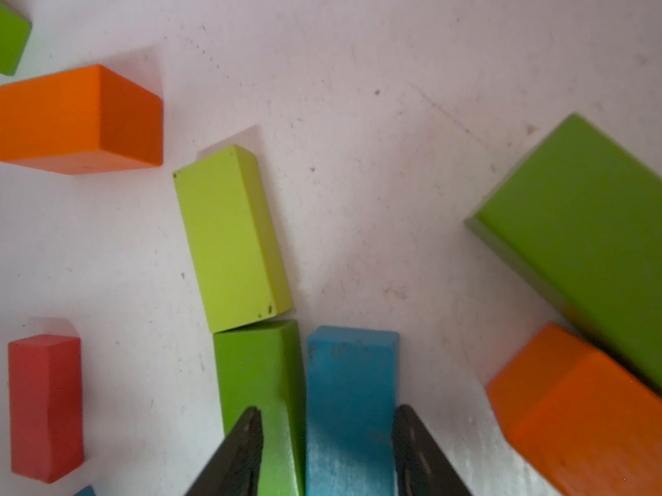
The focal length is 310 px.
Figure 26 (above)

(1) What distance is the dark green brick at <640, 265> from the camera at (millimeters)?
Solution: Approx. 66 mm
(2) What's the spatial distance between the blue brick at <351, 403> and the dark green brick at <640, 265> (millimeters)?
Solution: Approx. 83 mm
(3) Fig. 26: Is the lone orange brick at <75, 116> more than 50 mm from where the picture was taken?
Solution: Yes
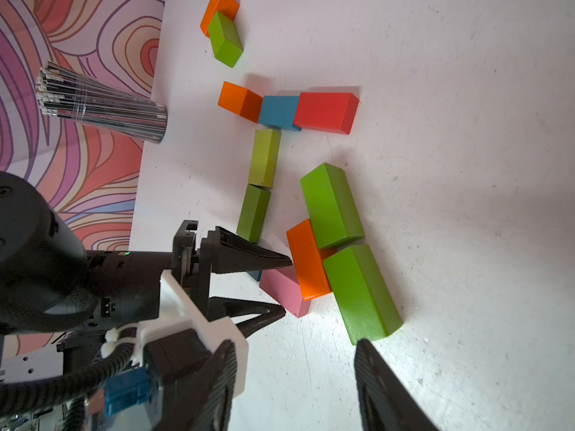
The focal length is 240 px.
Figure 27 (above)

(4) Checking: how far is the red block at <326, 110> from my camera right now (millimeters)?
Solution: Approx. 216 mm
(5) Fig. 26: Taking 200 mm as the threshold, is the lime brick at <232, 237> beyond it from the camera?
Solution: No
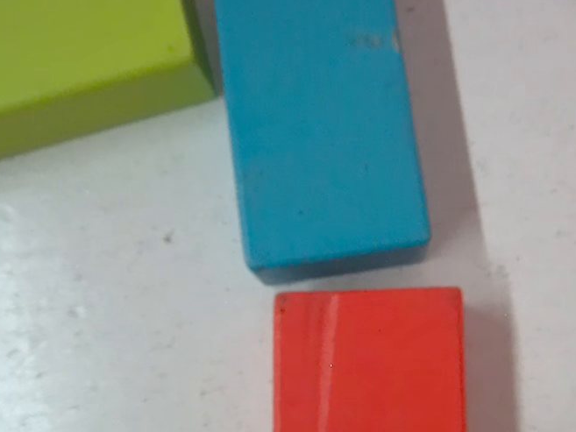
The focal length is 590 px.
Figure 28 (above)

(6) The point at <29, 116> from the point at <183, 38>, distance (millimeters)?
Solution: Approx. 29 mm
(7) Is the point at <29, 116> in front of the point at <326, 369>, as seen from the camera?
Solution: No
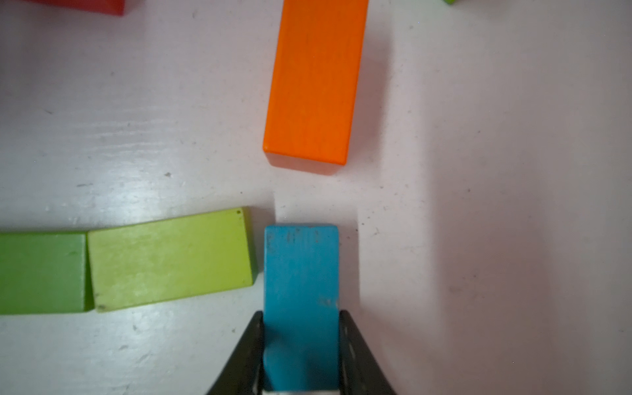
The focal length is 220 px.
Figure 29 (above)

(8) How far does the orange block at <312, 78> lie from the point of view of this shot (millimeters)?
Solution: Approx. 76 mm
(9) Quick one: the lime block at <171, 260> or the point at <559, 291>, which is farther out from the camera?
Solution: The point at <559, 291>
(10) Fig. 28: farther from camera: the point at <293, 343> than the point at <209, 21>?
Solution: No
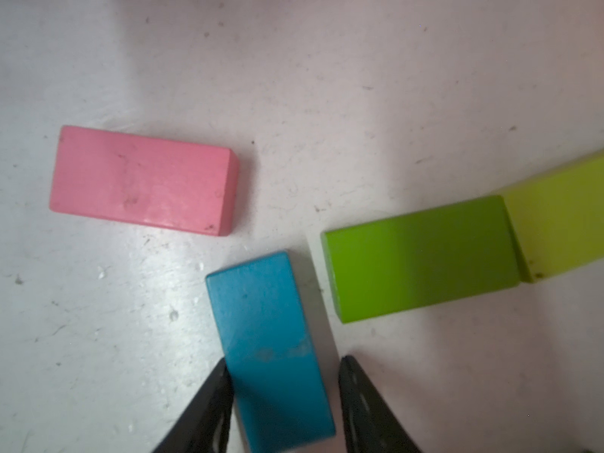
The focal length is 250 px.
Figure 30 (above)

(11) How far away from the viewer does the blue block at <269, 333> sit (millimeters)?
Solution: Approx. 83 mm
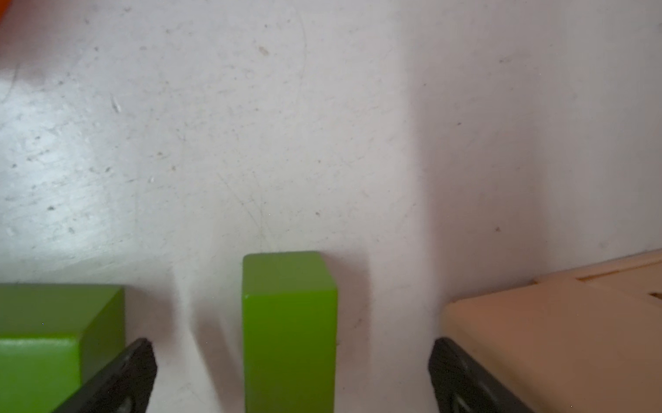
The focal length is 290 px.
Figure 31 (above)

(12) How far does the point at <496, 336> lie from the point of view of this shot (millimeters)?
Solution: Approx. 114 mm
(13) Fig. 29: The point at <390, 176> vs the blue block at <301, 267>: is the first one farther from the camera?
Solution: Yes
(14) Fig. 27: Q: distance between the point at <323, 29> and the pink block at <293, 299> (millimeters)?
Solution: Approx. 254 mm
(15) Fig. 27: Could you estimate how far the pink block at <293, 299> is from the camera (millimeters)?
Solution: Approx. 230 mm
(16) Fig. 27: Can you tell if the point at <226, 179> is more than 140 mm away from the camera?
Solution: Yes
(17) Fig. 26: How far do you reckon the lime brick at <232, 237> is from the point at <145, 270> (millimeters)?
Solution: Approx. 59 mm
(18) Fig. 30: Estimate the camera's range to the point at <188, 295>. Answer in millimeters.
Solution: Approx. 97 mm
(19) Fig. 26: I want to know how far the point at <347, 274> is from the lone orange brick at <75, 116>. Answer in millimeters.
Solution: Approx. 114 mm
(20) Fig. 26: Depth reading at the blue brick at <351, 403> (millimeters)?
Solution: Approx. 104 mm
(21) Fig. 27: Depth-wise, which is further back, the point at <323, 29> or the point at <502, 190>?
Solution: The point at <323, 29>
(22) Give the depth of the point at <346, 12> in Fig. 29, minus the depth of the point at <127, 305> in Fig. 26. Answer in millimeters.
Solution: -70 mm
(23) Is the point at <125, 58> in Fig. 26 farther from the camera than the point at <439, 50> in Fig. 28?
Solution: Yes
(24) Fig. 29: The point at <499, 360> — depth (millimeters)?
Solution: Approx. 107 mm
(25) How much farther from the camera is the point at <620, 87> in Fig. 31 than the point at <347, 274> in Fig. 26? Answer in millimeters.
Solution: 27 mm
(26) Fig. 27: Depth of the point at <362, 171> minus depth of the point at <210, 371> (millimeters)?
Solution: Approx. 127 mm
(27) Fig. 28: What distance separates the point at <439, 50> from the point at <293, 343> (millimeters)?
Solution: Approx. 61 mm
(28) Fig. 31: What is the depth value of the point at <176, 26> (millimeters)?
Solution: Approx. 89 mm
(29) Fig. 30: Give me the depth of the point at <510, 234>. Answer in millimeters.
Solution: Approx. 89 mm
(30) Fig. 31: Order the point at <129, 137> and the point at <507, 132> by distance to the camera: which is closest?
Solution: The point at <129, 137>
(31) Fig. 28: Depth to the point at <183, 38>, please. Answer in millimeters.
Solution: Approx. 106 mm
